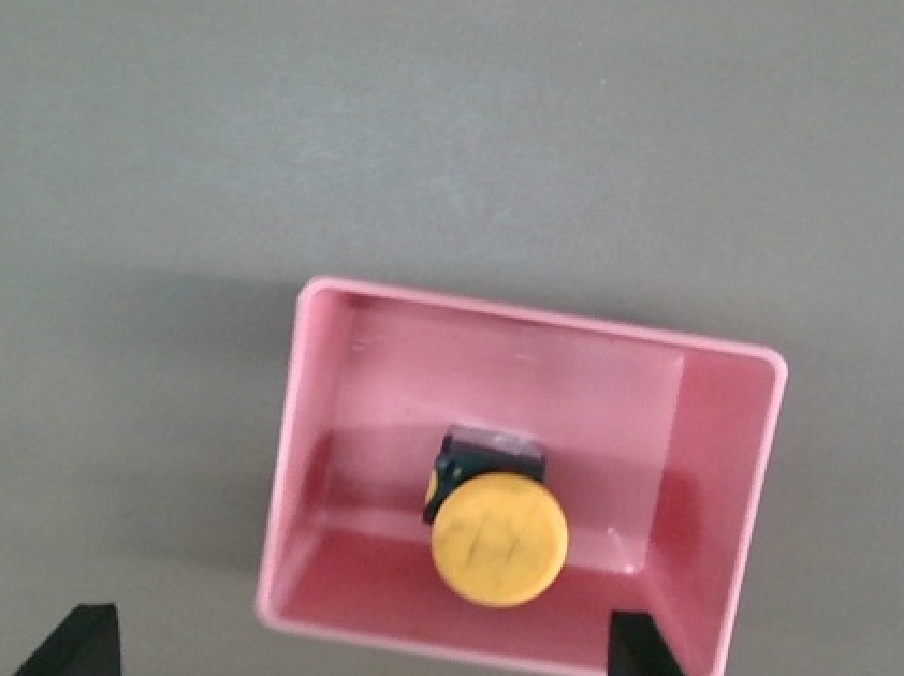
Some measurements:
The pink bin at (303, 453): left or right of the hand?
Left
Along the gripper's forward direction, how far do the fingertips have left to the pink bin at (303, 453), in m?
0.10 m
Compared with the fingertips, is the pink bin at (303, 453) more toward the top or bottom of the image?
Top
